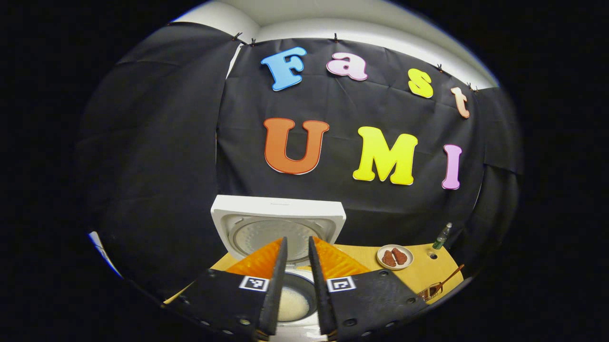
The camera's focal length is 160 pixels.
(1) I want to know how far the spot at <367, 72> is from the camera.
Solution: 56.1cm
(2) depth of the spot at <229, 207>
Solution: 19.9cm
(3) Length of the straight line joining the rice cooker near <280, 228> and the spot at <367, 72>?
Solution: 84.3cm
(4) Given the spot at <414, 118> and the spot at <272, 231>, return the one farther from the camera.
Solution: the spot at <414, 118>
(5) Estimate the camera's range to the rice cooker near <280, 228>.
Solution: 22.8cm
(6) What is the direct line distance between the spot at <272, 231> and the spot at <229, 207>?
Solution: 8.5cm
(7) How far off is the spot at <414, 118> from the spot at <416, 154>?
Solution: 20.5cm
